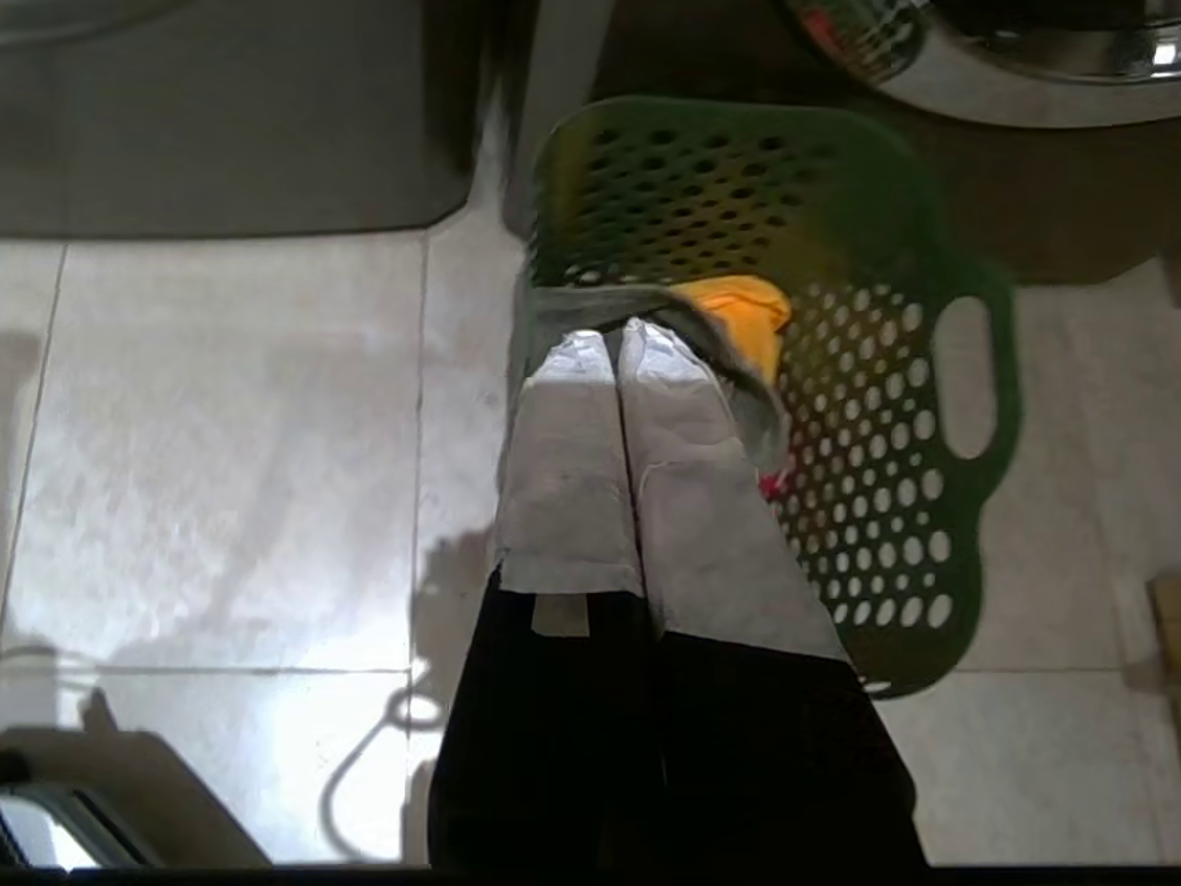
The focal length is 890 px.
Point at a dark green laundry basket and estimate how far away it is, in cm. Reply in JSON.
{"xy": [694, 190], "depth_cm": 67.1}
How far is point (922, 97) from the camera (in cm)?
59.4
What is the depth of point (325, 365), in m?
0.818
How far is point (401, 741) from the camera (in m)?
0.726
